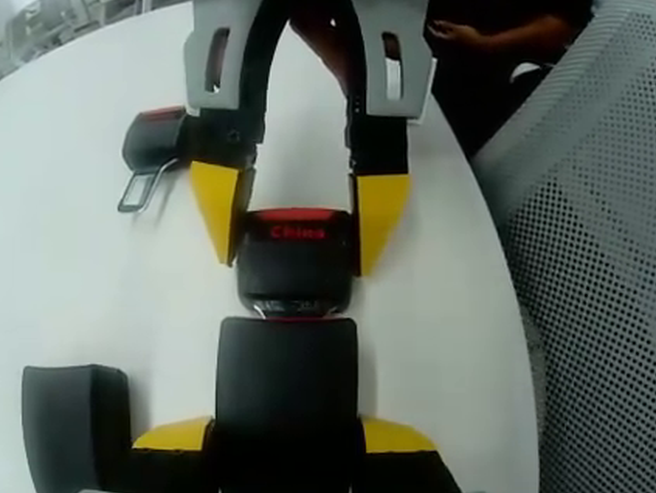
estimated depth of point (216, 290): 6 in
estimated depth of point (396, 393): 5 in
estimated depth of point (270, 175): 7 in
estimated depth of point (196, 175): 5 in
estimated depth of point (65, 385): 4 in
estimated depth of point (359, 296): 6 in
